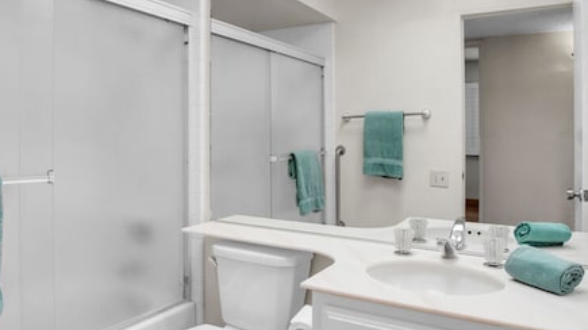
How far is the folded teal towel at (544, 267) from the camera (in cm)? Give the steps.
Edge pixels: (507, 257), (580, 283)
Actual size ≈ 21.7 cm
Size in the image = √((580 - 507)² + (283 - 257)²) = 77 px
Focal length ≈ 440 px
Depth = focal length · actual size / size in the image = 440 · 21.7 / 77 = 124.0 cm
